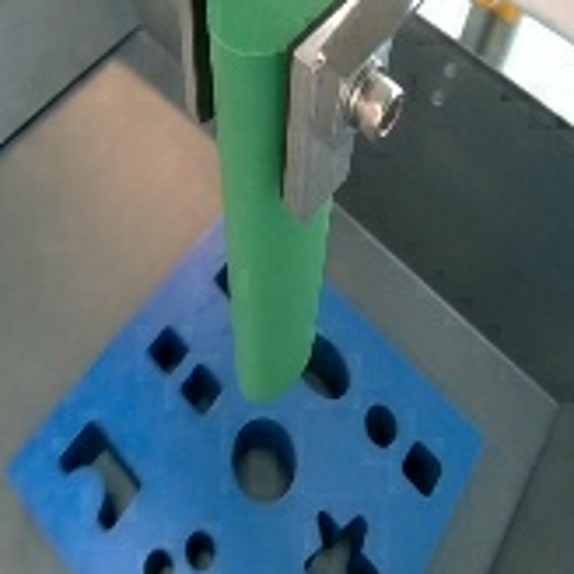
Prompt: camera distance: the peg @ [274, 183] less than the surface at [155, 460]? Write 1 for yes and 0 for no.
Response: 1

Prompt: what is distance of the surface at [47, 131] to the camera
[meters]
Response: 0.510 meters.

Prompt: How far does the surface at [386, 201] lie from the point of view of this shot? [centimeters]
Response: 48.2 centimeters.

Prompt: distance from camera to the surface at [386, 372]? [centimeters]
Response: 40.1 centimeters.

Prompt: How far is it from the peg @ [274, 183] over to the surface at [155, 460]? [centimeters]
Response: 25.2 centimeters.

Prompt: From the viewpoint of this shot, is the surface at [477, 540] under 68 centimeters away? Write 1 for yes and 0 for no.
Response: 1

